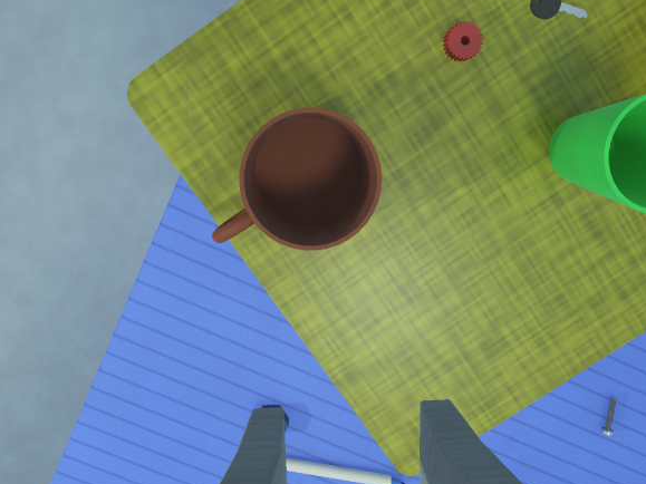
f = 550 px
real distance the bolt @ <609, 417> to the mug @ <307, 181>: 0.333 m
the spot at <289, 354> distance to camera: 0.466 m
deeper object, the bolt @ <609, 417> vs the gear @ <469, 39>: the bolt
